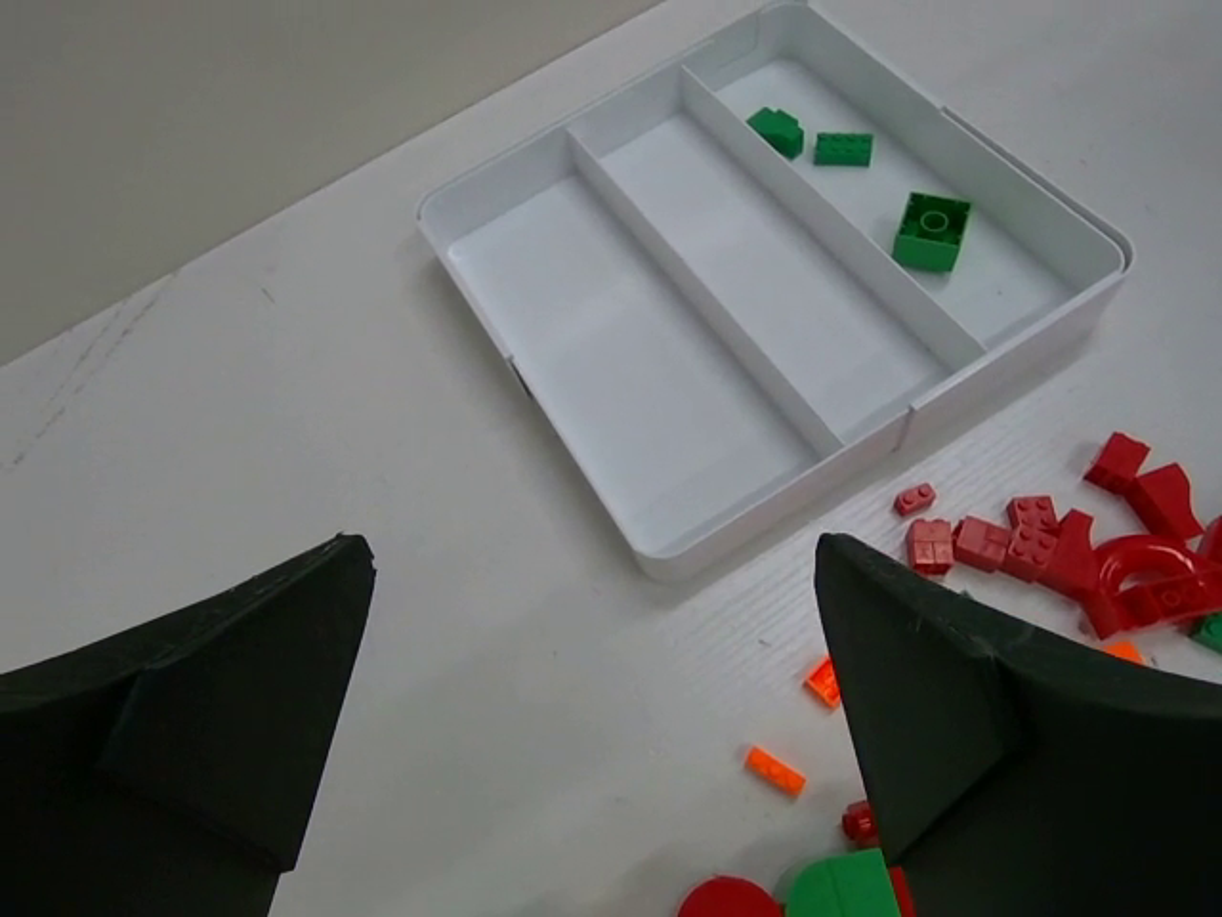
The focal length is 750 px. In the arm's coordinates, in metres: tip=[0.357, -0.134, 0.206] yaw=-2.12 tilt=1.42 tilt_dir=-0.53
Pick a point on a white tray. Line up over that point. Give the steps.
White tray: pixel (694, 295)
Where the gripper would land: (682, 734)
Error right in the image ≈ 0.020 m
Error up in the image ≈ 0.220 m
Image right, in the arm's axes = (cos(yaw), sin(yaw)) = (cos(-2.12), sin(-2.12)) = (-0.522, -0.853)
Image up, in the arm's axes = (-sin(yaw), cos(yaw)) = (0.853, -0.522)
Move = error right × image right + error up × image up = 0.020 × (-0.522, -0.853) + 0.220 × (0.853, -0.522) = (0.177, -0.132) m
New position = tip + move = (0.357, -0.134) + (0.177, -0.132) = (0.534, -0.266) m
Length of the move = √(0.177² + (-0.132)²) = 0.221 m
Lined up before the move (within 0.02 m)? 0.221 ≥ 0.02, so no
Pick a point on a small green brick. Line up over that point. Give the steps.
Small green brick: pixel (833, 148)
Where the gripper would land: (682, 734)
Error right in the image ≈ 0.107 m
Error up in the image ≈ 0.310 m
Image right, in the arm's axes = (cos(yaw), sin(yaw)) = (cos(-2.12), sin(-2.12)) = (-0.522, -0.853)
Image up, in the arm's axes = (-sin(yaw), cos(yaw)) = (0.853, -0.522)
Move = error right × image right + error up × image up = 0.107 × (-0.522, -0.853) + 0.310 × (0.853, -0.522) = (0.209, -0.253) m
New position = tip + move = (0.357, -0.134) + (0.209, -0.253) = (0.566, -0.387) m
Length of the move = √(0.209² + (-0.253)²) = 0.328 m
Lined up before the move (within 0.02 m)? 0.328 ≥ 0.02, so no
